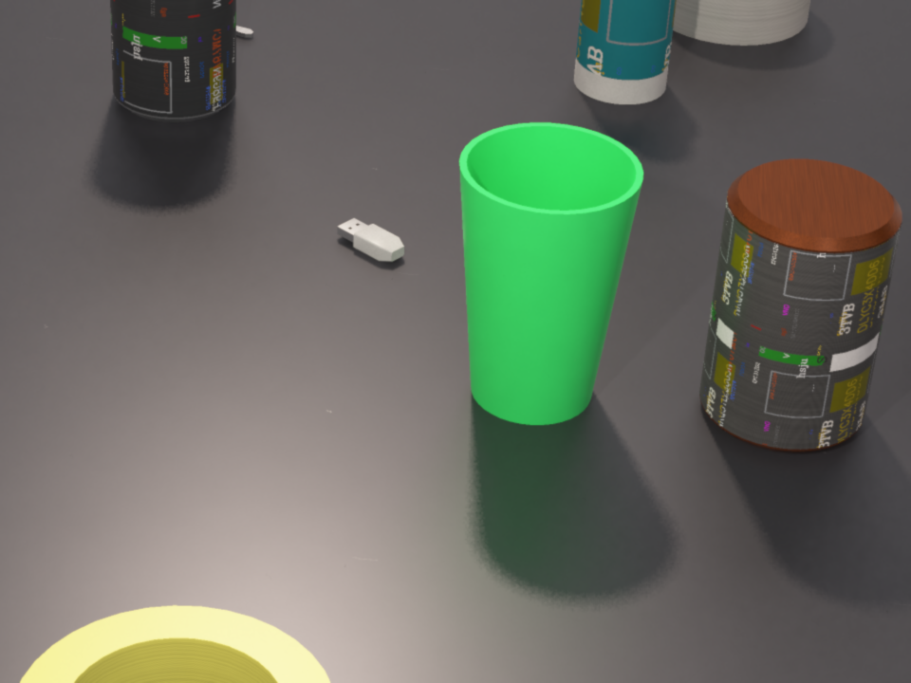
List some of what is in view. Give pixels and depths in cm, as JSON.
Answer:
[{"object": "cup", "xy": [542, 263], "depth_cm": 95.0}]

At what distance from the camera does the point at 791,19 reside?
133.6cm

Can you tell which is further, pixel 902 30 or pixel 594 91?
pixel 902 30

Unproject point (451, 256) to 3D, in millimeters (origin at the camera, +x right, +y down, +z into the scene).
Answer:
(-2, -42, 1120)

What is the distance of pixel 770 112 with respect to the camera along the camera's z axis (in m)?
1.26

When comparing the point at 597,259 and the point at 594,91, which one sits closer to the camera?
the point at 597,259

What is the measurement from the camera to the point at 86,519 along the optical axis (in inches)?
36.80

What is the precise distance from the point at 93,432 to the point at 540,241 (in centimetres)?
21.1

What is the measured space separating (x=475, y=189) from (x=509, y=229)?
0.02 metres

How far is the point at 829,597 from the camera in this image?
3.019ft

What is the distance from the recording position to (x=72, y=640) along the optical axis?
2.632ft

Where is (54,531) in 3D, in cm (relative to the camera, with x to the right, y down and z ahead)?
(-16.2, 7.7, 92.7)

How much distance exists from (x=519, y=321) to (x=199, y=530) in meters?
0.16

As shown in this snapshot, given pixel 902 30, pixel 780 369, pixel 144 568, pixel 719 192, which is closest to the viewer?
pixel 144 568

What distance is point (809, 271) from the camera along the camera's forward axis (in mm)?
944

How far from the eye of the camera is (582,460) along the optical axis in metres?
0.99

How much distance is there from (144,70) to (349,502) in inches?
13.46

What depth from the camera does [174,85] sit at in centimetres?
120.0
